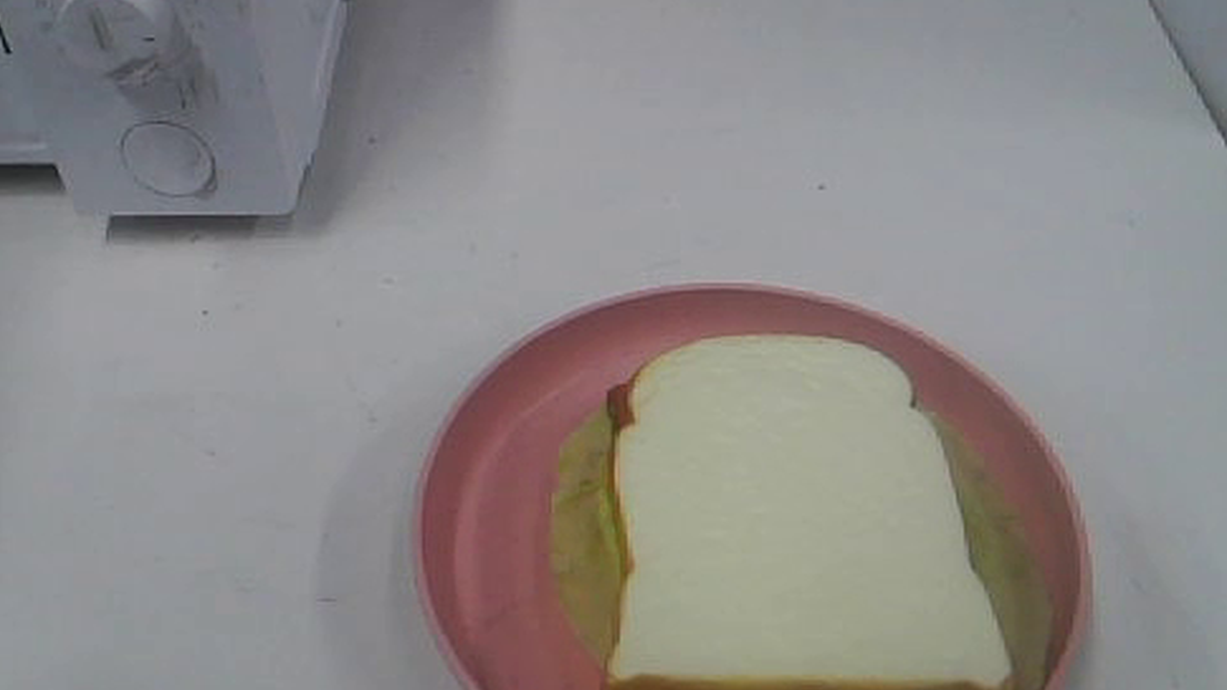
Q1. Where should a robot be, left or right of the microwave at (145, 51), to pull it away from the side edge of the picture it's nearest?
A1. Right.

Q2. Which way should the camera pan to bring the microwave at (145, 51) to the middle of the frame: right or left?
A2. Left.

